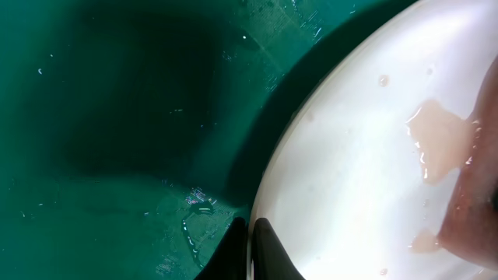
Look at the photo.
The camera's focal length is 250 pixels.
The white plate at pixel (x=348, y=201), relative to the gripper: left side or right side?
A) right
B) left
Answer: A
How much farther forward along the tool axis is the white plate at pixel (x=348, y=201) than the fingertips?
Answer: 0.015 m
